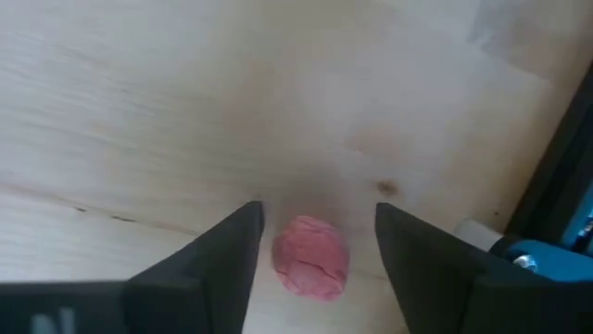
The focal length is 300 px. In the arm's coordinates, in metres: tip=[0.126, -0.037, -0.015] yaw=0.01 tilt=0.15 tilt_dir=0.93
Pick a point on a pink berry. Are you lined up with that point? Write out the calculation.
Pink berry: pixel (311, 258)
Where the gripper would land: (325, 217)
Gap right in the picture: about -0.008 m
Gap up in the picture: about -0.003 m
Picture right, in the arm's axes = (cos(yaw), sin(yaw)) = (cos(0.01), sin(0.01)) = (1.000, 0.010)
Picture up, in the arm's axes = (-sin(yaw), cos(yaw)) = (-0.010, 1.000)
Move = gap right * picture right + gap up * picture up = -0.008 * (1.000, 0.010) + (-0.003) * (-0.010, 1.000) = (-0.008, -0.003) m
Goal = tip + move = (0.126, -0.037) + (-0.008, -0.003) = (0.118, -0.040) m
Length of the move = sqrt((-0.008)^2 + (-0.003)^2) = 0.009 m
Lined up (within 0.02 m)? 0.009 < 0.02, so yes
